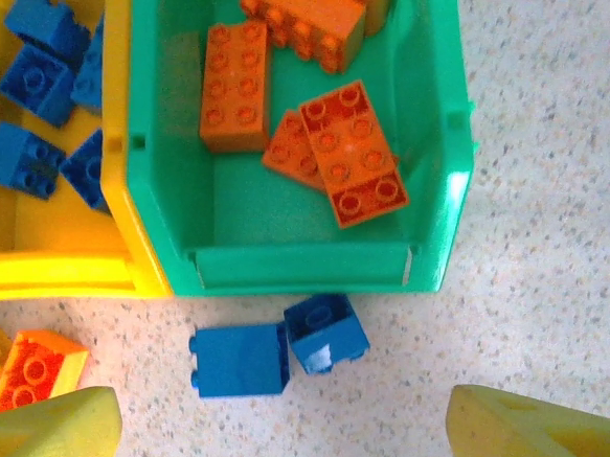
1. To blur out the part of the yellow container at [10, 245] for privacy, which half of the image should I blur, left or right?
Left
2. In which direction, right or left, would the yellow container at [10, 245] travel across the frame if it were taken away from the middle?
Left
